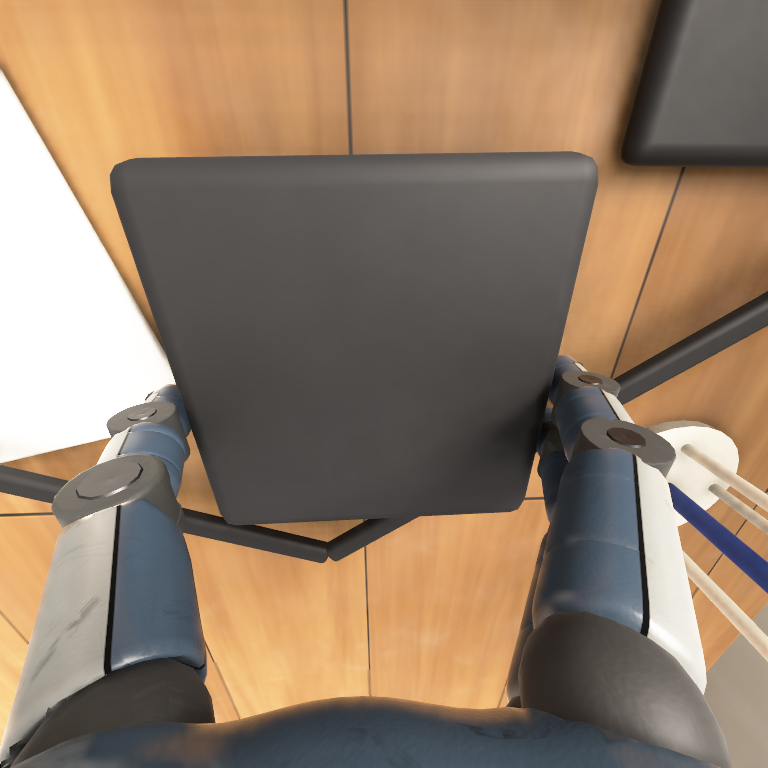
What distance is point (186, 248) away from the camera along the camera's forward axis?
8.4 centimetres

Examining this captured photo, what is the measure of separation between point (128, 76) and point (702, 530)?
12.27 inches

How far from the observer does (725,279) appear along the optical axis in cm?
14.3

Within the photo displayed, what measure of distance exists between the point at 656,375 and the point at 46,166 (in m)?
0.250

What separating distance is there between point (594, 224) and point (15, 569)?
1.265 ft

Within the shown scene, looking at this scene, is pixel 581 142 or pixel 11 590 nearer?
pixel 581 142

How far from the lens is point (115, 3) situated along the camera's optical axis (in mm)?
98

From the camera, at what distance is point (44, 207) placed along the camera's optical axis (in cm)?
11.7

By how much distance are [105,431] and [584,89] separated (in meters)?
0.253

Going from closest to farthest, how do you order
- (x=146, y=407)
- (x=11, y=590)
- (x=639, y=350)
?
1. (x=146, y=407)
2. (x=639, y=350)
3. (x=11, y=590)

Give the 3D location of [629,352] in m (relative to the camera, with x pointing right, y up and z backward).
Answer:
(0.122, 0.016, -0.157)

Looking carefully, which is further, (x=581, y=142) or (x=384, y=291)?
(x=581, y=142)

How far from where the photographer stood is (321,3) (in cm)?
10.0

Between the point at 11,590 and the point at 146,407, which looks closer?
the point at 146,407

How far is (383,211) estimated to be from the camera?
82 mm

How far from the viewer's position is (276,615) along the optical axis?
0.786 feet

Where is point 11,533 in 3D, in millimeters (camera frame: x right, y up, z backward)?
(-227, -91, -192)

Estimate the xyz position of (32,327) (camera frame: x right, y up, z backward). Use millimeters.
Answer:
(-151, 24, -136)

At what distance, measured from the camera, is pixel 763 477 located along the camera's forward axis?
19.8 centimetres

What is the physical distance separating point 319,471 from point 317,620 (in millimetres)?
199

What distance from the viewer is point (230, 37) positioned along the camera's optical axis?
0.336 feet

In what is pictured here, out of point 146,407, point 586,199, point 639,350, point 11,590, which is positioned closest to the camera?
point 586,199
